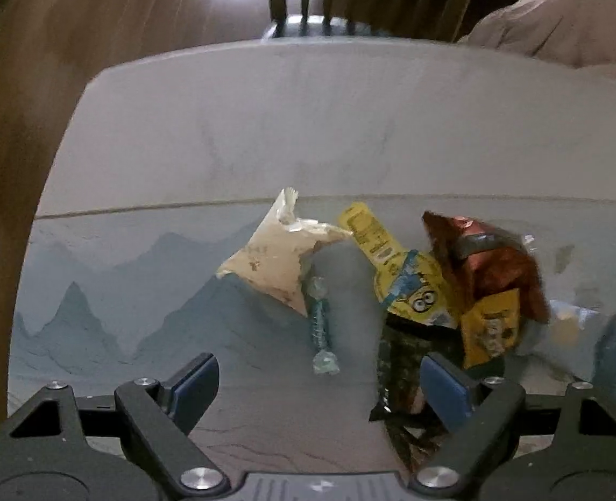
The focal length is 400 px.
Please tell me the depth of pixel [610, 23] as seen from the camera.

0.425 m

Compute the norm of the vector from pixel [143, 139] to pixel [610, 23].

0.680 m

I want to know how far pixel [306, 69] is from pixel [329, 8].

0.586 m

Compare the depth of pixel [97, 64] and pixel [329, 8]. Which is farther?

Pixel [97, 64]

